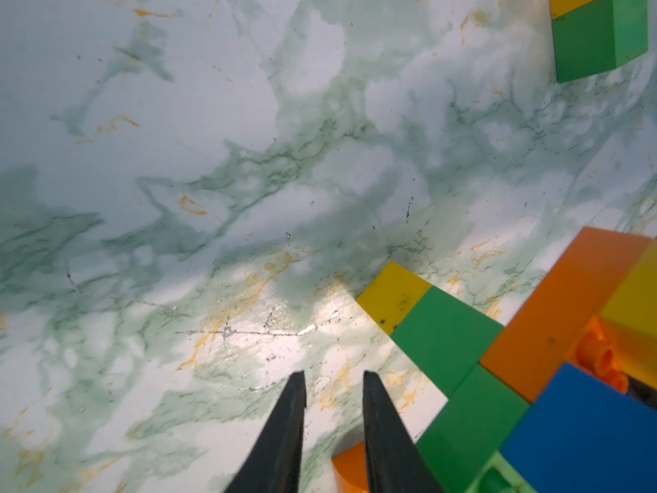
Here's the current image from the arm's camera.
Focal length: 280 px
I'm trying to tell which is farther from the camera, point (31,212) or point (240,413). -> point (240,413)
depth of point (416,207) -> 169 mm
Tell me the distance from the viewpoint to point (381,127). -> 149 mm
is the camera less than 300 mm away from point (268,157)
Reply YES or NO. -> YES
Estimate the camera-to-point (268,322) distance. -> 152 mm
